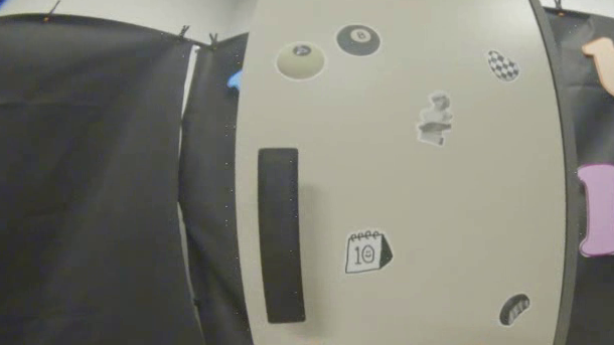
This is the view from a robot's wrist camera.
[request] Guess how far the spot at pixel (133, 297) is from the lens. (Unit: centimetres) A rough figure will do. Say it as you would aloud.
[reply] eighty-seven centimetres
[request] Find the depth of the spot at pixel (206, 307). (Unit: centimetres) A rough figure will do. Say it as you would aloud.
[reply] one hundred four centimetres
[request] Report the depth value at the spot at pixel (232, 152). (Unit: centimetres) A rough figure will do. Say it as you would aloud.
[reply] one hundred eight centimetres
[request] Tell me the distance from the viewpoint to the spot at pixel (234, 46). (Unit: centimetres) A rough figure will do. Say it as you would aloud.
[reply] one hundred twenty centimetres
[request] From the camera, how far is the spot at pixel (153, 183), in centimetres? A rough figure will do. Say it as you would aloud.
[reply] one hundred three centimetres
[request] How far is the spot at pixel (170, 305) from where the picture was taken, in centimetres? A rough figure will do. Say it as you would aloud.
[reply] ninety-six centimetres
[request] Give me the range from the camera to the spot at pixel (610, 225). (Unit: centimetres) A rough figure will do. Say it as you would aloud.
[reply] sixty centimetres
